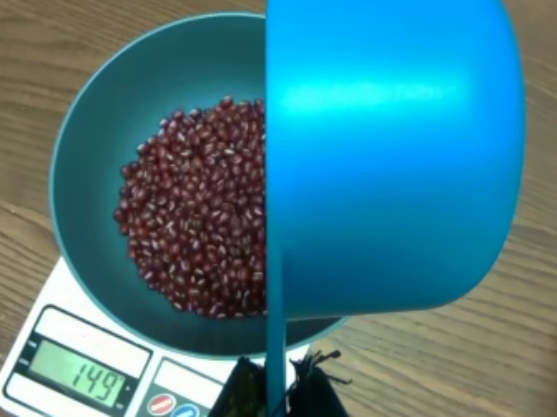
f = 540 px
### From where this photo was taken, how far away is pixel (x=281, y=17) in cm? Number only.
9.1

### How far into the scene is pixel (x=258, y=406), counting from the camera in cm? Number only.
7.5

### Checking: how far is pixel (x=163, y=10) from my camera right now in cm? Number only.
38.4

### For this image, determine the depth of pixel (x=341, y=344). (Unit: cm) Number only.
33.5

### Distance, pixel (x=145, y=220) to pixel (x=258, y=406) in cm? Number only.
23.2

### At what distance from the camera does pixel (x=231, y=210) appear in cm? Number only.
29.4

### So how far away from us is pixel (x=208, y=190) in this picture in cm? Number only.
29.6

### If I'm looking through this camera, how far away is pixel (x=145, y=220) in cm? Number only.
29.5

